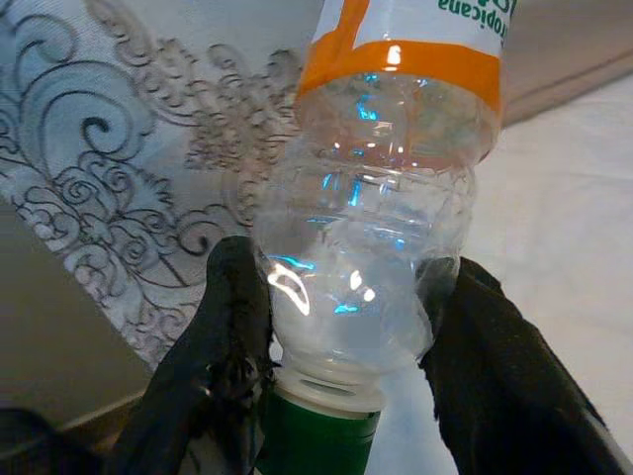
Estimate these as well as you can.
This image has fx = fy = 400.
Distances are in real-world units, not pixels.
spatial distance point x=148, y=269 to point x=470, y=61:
0.215 meters
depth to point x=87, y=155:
0.208 meters
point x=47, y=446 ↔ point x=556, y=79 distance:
1.095 meters
